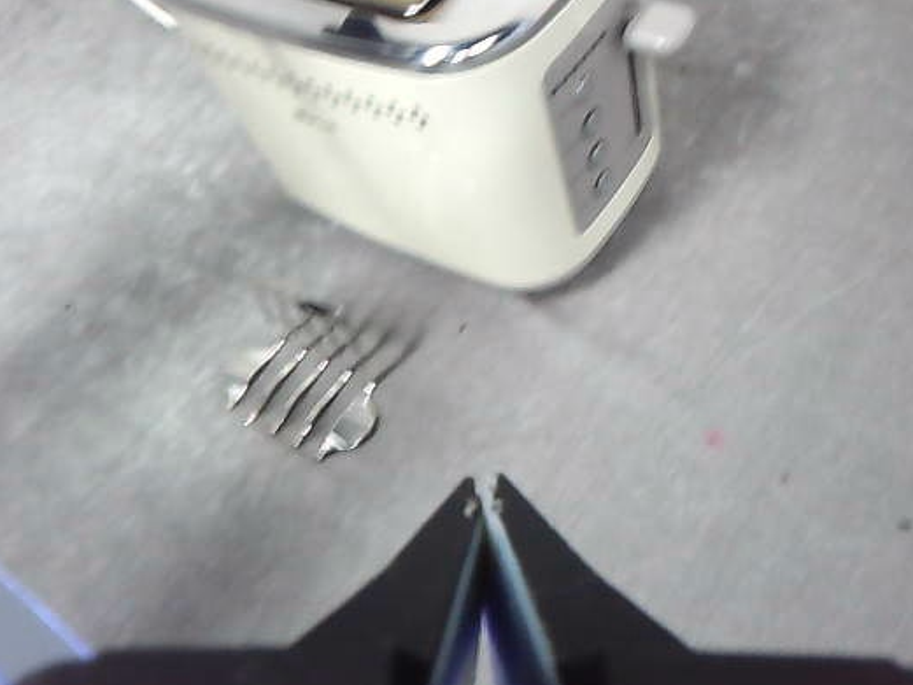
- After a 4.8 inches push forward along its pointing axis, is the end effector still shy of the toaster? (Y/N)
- Y
